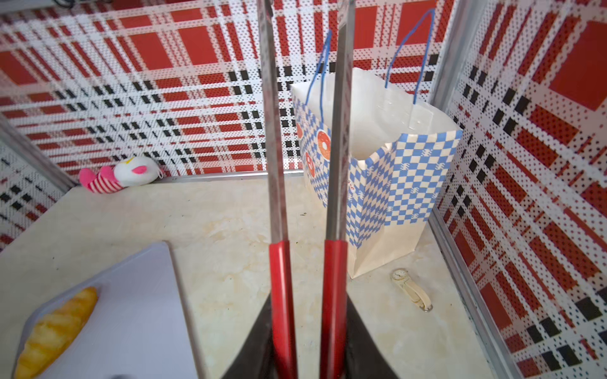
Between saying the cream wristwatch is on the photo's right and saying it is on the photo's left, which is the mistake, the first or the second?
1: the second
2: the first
1
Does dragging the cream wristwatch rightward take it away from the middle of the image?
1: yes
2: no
1
